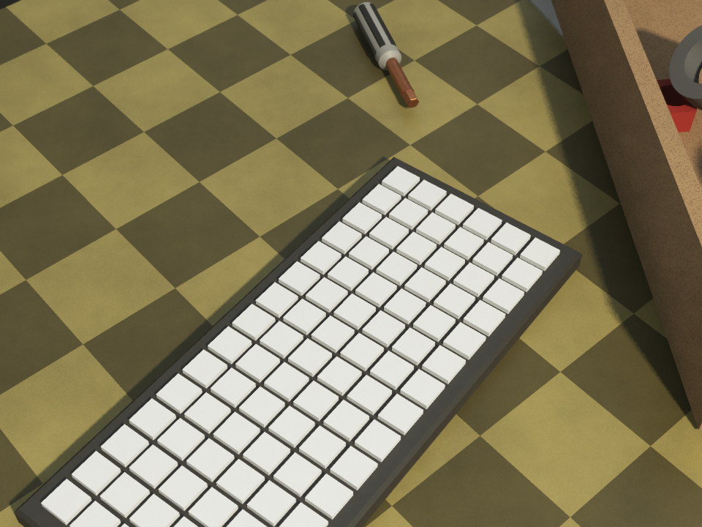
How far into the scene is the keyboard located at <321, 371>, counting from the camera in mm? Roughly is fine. I'd estimate 563 millimetres.
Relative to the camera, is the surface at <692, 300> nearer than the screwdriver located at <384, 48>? yes
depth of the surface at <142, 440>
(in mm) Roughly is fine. The depth is 532 millimetres.
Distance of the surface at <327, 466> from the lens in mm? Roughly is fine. Roughly 526 millimetres from the viewpoint.
